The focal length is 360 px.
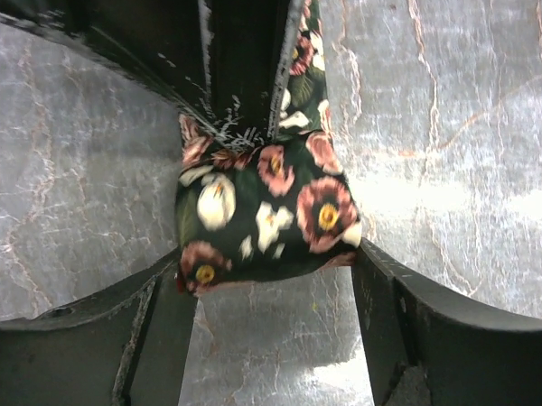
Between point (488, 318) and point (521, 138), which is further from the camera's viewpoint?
point (521, 138)

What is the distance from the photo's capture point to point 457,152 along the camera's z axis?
0.567 ft

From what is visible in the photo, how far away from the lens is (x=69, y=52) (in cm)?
16.8

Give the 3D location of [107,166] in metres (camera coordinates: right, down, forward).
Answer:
(-0.075, -0.017, 0.163)

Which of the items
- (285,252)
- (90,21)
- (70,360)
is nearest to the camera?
(70,360)

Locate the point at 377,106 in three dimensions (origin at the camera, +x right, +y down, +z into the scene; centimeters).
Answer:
(5.2, -4.8, 17.3)

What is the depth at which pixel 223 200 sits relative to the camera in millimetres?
122

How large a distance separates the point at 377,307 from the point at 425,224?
0.07m

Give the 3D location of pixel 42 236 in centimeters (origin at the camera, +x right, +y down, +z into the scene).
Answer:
(-10.1, 1.5, 15.9)

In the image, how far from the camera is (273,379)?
157mm

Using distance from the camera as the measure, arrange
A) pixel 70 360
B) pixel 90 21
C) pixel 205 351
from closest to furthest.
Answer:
pixel 70 360 < pixel 90 21 < pixel 205 351

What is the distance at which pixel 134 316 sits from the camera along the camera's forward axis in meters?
0.08

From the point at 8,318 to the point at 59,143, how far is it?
79mm

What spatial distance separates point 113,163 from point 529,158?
20.4 centimetres

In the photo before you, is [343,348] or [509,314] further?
[343,348]

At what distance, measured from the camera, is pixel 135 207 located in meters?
0.16

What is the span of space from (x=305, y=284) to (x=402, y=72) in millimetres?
116

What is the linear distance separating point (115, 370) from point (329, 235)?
0.08 meters

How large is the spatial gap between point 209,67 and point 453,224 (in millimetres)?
135

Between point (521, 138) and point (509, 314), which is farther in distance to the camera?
point (521, 138)

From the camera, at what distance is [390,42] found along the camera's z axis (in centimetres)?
17.8

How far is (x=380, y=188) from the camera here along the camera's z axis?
0.554ft

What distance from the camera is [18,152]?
0.532ft
